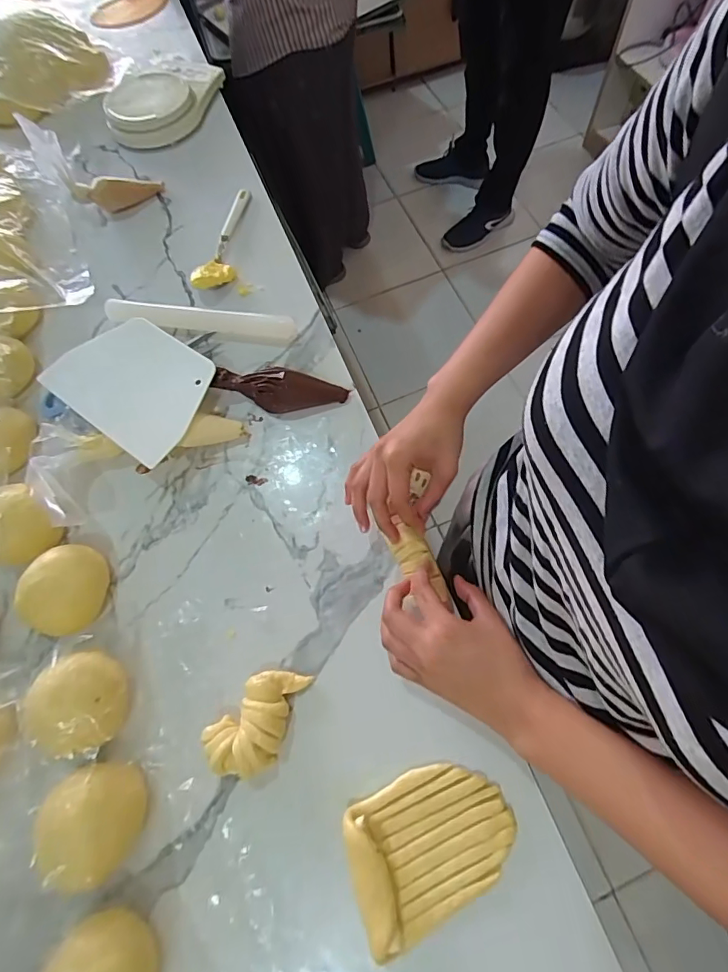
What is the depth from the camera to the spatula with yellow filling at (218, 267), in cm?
61.6
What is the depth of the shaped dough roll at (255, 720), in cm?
38.3
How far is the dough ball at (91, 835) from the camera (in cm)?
34.7
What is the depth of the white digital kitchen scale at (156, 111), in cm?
74.5
